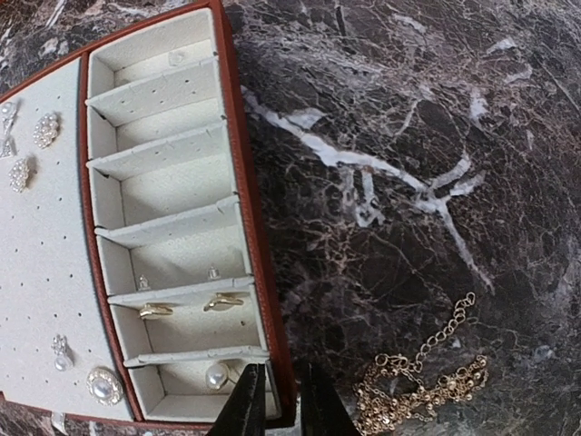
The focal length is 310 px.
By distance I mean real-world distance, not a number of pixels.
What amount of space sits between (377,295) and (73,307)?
114 millimetres

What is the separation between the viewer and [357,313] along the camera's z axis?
11.0 centimetres

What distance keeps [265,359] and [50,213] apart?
0.10m

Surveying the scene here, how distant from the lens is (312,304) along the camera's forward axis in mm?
112

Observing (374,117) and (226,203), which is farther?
(374,117)

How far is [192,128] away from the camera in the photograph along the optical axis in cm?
11.2

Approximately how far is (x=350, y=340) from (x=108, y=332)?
3.53 inches

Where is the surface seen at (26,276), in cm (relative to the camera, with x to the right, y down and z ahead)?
(-10.6, 2.4, 9.7)

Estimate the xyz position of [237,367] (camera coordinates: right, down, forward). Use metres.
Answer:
(-0.016, 0.054, 0.103)

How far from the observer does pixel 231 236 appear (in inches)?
4.26

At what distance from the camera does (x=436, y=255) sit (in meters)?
0.11

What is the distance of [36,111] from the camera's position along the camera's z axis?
3.91 inches

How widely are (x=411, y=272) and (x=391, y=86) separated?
0.07m

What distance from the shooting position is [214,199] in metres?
0.11

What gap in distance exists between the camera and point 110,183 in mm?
106

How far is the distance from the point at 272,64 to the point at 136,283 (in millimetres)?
102

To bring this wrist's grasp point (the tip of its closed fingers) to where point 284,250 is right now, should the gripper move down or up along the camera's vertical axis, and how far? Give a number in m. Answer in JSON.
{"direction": "up", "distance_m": 0.040}

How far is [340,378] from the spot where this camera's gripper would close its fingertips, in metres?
0.03

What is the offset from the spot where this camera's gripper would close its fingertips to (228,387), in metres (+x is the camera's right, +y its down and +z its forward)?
(-0.021, 0.011, 0.011)

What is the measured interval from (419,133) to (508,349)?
0.10m

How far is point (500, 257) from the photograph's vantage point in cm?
10.6

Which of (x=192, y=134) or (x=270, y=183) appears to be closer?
(x=192, y=134)

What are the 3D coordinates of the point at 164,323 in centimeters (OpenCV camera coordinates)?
(-4.5, 4.0, 10.9)

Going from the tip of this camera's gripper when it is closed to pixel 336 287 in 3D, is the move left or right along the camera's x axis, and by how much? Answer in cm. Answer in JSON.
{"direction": "right", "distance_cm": 2.0}
